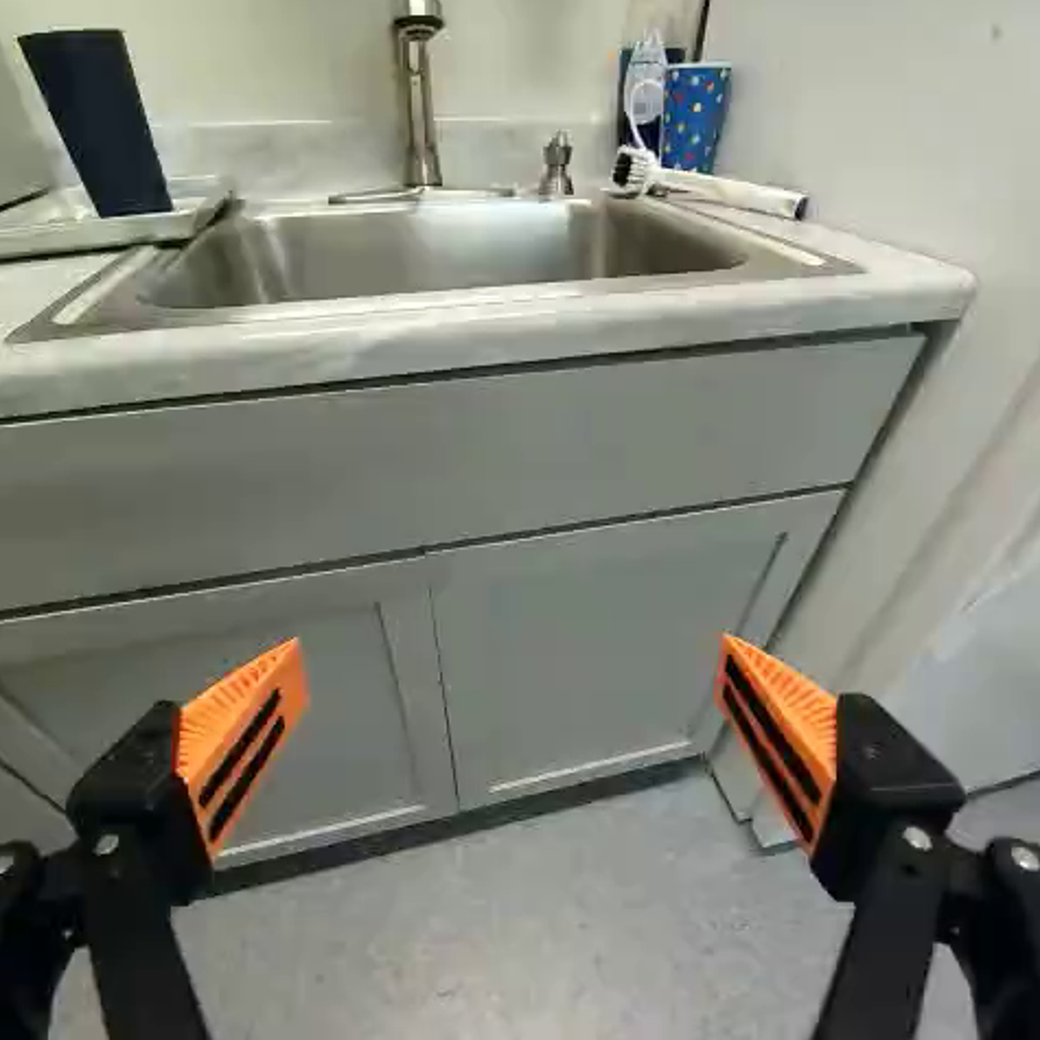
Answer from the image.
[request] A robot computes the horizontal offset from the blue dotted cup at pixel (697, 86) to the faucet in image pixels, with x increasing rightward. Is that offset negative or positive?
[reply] negative
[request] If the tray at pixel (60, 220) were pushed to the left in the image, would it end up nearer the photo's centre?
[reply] no
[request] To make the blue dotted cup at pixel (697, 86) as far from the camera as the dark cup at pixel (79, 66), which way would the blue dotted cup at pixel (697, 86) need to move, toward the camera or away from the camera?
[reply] toward the camera
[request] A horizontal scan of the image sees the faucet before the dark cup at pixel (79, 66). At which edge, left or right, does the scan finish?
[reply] left
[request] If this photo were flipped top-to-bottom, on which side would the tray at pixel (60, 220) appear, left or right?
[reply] left
